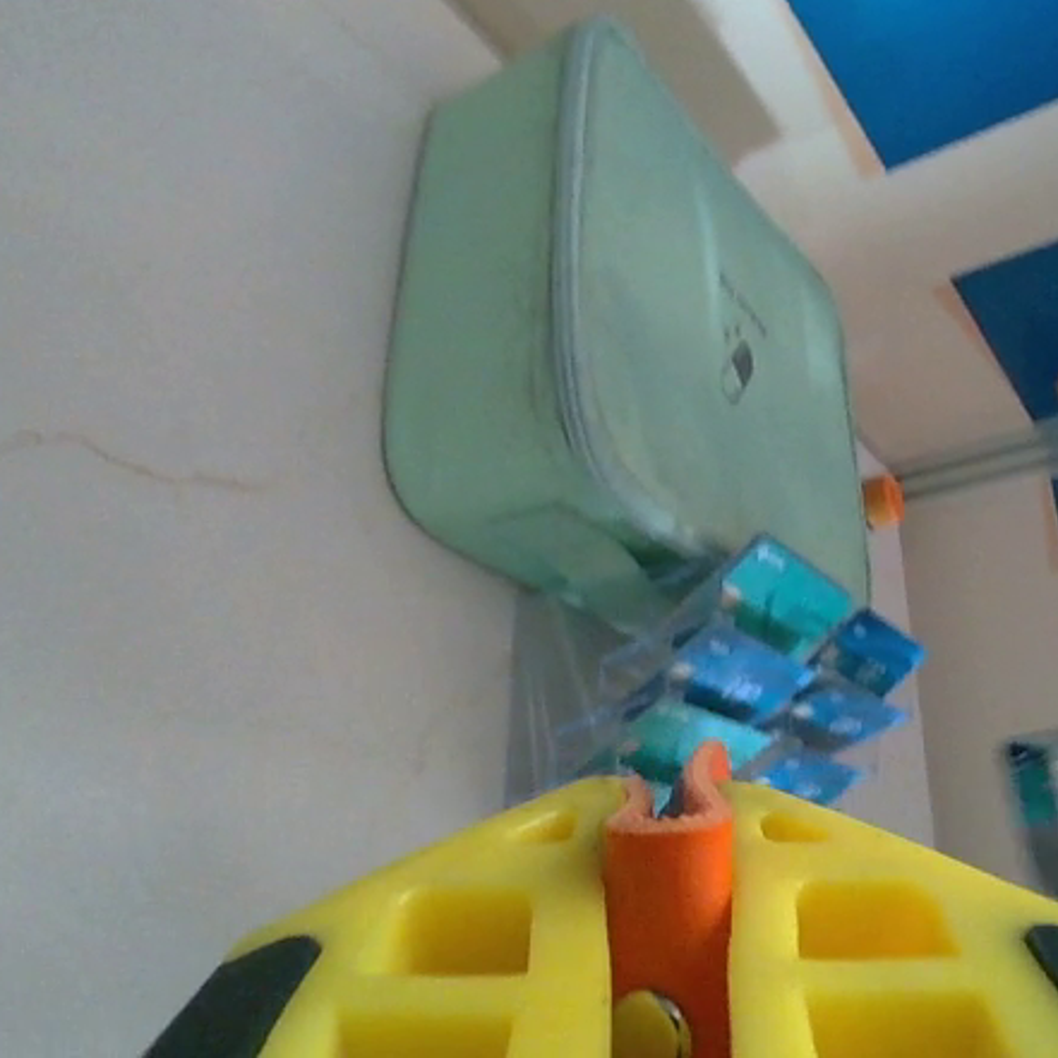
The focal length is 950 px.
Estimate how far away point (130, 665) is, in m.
0.25
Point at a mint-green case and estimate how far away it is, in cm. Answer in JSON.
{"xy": [615, 404], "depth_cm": 32.3}
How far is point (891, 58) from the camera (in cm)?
53.0
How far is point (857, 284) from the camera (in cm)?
70.6
